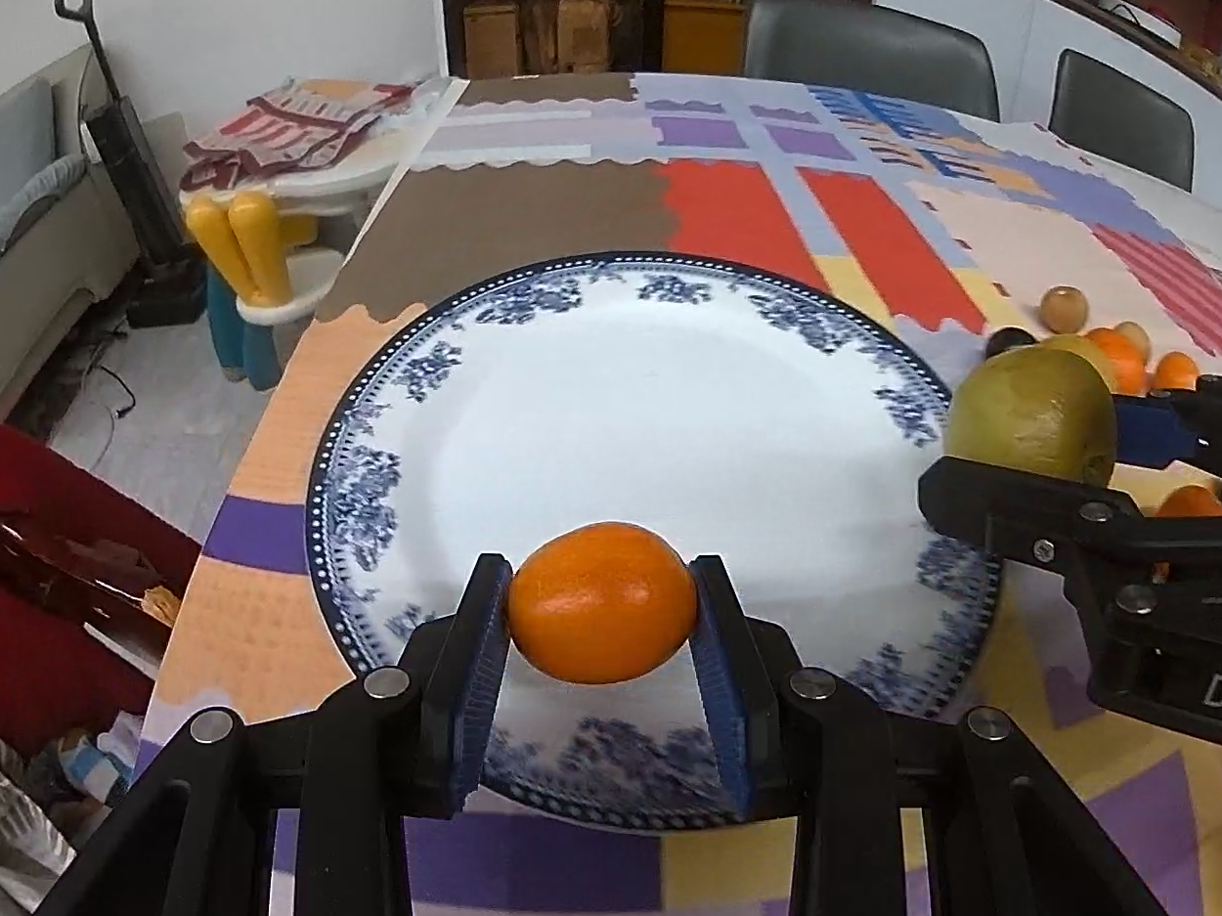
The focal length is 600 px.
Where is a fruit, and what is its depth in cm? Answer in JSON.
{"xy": [602, 603], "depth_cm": 9.7}
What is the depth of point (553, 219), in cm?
30.4
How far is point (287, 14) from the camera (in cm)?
111.7
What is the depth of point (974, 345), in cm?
23.6
